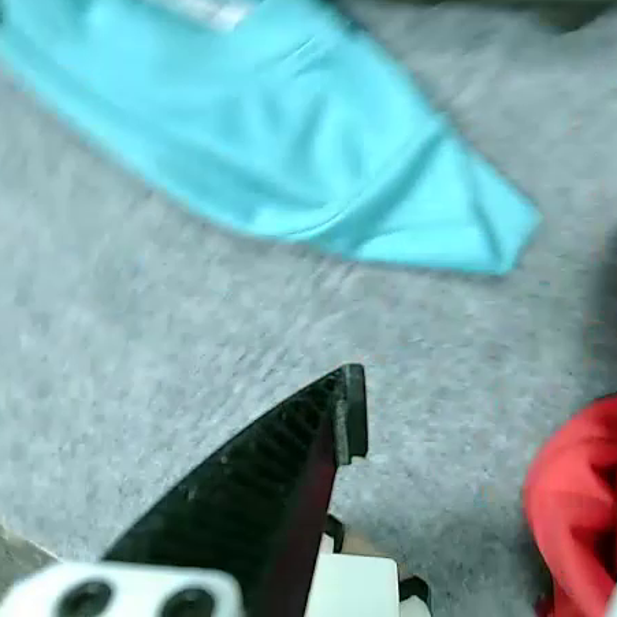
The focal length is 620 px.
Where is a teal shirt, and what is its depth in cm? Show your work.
Pixel: (285, 137)
Opposite edges: (176, 197), (324, 6)
Span in the image = sqrt((324 - 176)**2 + (197 - 6)**2) = 242 px
Physical span ~ 8.4 cm
Depth = focal length * physical span / span in the image = 620 * 8.4 / 242 = 21.5 cm
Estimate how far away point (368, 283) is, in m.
0.252
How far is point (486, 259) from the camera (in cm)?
23.3
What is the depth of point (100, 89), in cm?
20.5
